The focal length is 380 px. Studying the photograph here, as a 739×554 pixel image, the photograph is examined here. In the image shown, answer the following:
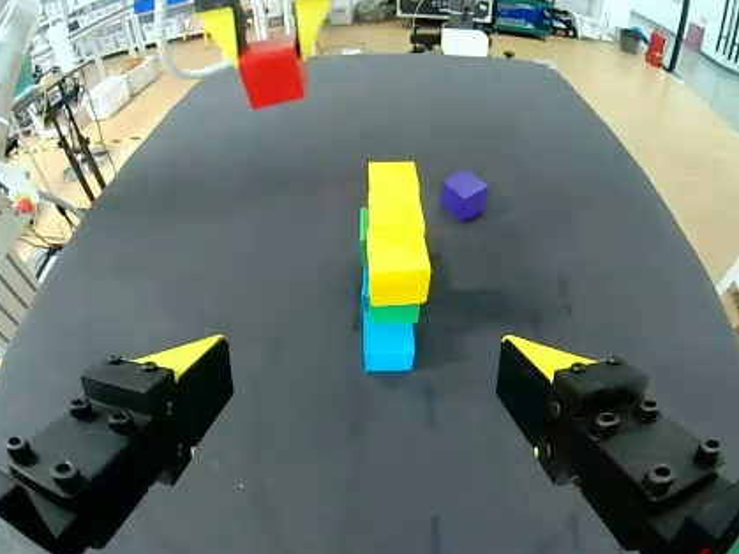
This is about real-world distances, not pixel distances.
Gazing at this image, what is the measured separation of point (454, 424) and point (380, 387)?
0.053 metres

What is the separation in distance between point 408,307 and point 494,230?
6.04 inches

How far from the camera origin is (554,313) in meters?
0.260

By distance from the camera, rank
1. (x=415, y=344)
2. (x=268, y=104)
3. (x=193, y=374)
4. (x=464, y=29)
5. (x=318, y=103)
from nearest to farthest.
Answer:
(x=193, y=374), (x=268, y=104), (x=415, y=344), (x=318, y=103), (x=464, y=29)

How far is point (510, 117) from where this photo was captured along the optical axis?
0.445 meters

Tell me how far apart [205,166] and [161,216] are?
8.7 centimetres

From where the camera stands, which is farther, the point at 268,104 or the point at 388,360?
the point at 388,360

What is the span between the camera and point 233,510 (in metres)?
0.181

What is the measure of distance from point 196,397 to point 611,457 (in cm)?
9.2

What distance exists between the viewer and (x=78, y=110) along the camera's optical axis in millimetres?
1990

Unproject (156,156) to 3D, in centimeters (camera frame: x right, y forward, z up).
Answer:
(-28.3, 41.4, 14.7)

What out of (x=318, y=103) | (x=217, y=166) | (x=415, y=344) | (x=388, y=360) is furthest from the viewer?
(x=318, y=103)

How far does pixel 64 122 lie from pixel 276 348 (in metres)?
1.789

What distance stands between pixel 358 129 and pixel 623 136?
2.165 meters

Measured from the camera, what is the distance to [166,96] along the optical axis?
2.334 m

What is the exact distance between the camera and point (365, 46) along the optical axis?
2.750 meters

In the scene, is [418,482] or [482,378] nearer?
[418,482]

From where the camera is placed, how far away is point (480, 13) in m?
2.856

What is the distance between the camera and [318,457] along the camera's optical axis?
0.673 feet

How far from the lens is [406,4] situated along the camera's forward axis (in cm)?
291.9

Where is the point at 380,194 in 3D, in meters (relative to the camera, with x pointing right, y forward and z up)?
(0.006, 0.217, 0.048)

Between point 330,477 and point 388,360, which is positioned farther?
point 388,360

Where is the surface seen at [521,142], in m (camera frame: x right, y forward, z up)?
(0.186, 0.406, 0.159)
